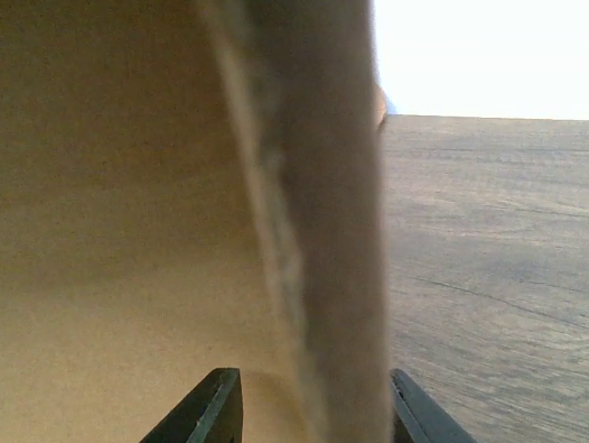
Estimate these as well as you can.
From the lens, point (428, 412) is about 0.069 m away.
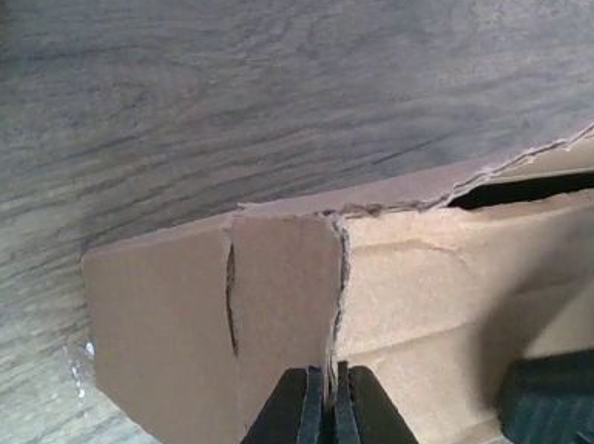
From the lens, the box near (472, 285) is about 0.147 m away.
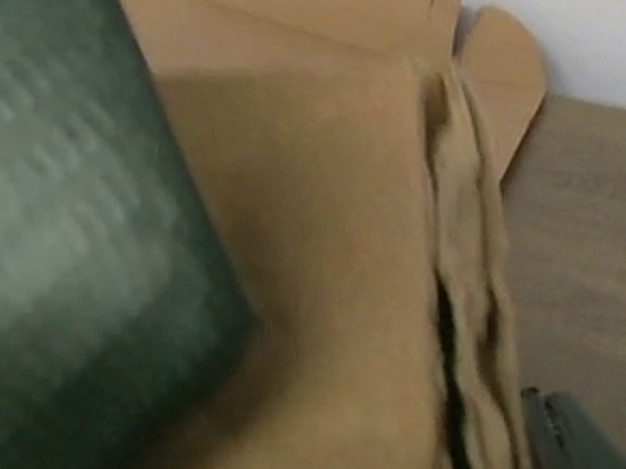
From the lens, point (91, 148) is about 0.041 m away.
